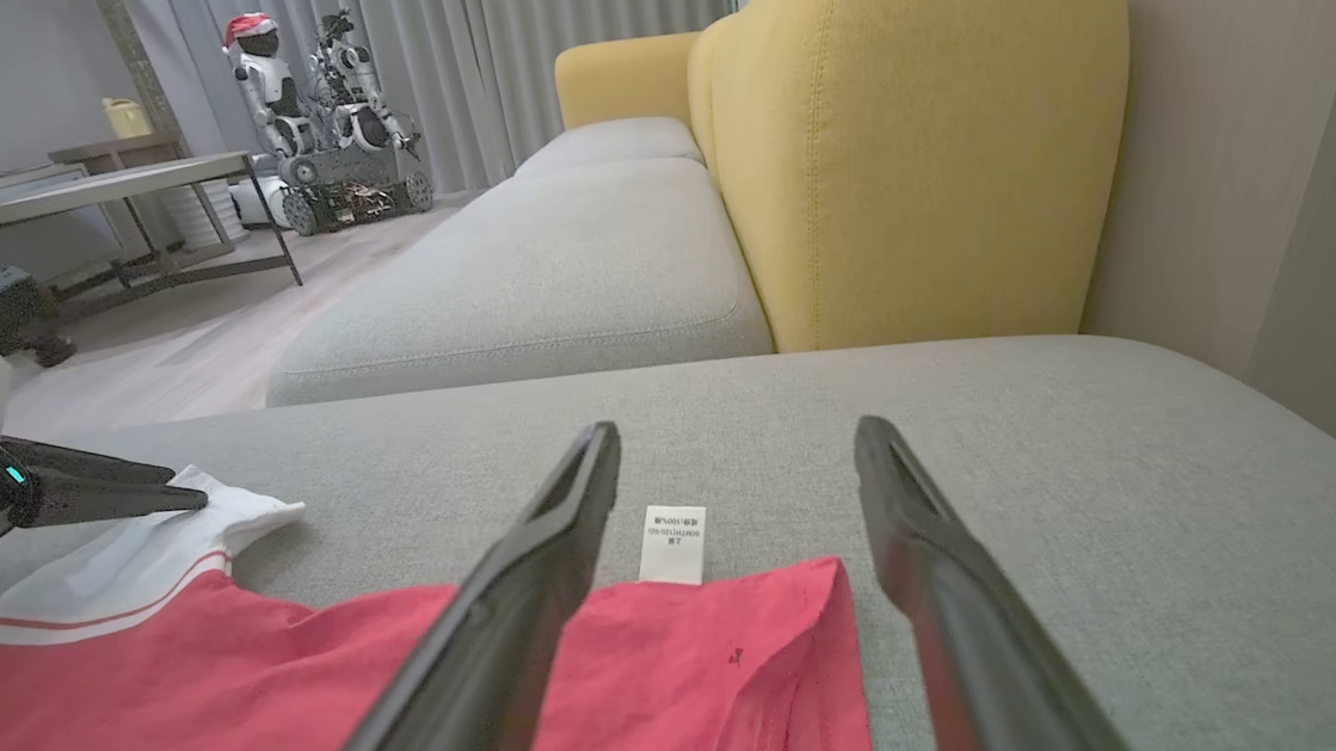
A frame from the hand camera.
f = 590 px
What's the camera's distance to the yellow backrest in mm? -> Maybe 487 mm.
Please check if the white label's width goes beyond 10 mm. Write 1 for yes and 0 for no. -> 1
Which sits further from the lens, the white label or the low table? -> The low table is further away.
